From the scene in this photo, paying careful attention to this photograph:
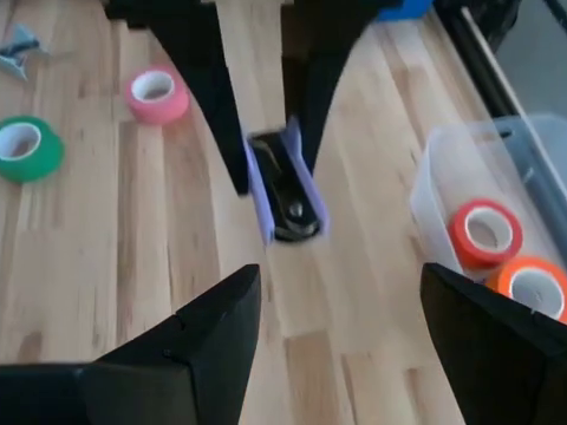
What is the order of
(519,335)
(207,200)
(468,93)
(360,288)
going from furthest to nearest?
1. (468,93)
2. (207,200)
3. (360,288)
4. (519,335)

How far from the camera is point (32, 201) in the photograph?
1.247 feet

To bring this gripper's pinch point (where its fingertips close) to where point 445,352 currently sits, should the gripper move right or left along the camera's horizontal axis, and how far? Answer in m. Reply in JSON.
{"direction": "right", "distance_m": 0.020}

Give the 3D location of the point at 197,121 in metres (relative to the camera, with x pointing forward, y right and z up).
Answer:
(0.422, -0.092, 0.099)

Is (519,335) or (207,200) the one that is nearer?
(519,335)

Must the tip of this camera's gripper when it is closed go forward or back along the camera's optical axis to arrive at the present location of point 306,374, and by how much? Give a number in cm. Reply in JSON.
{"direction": "forward", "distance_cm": 20.1}

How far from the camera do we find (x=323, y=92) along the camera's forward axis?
143mm

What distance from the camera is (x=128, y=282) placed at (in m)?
0.34

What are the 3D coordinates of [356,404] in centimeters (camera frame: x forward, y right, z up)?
(29.8, 5.8, -15.3)

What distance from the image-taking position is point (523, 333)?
0.206 feet

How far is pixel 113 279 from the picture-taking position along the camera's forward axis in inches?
13.63

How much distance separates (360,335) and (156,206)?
0.23m

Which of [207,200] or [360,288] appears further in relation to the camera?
[207,200]

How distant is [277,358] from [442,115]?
0.32 metres

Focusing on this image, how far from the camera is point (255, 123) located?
42.1cm

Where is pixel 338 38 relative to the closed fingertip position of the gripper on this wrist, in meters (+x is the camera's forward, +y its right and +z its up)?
(0.021, 0.001, 0.079)

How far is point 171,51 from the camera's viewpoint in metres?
0.12

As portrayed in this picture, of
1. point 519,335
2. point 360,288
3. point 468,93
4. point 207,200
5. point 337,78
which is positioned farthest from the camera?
point 468,93

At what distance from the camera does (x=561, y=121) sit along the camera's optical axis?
0.32 meters

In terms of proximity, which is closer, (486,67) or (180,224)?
(180,224)

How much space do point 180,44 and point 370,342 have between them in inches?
10.93

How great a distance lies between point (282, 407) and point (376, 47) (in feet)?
1.37

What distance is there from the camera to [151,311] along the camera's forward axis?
334 mm

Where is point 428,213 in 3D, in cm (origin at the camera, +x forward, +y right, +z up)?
(33.1, 12.9, -0.1)

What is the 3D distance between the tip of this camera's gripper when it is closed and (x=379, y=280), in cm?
24.8

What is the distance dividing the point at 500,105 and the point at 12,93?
545 mm

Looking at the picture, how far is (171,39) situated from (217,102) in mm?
25
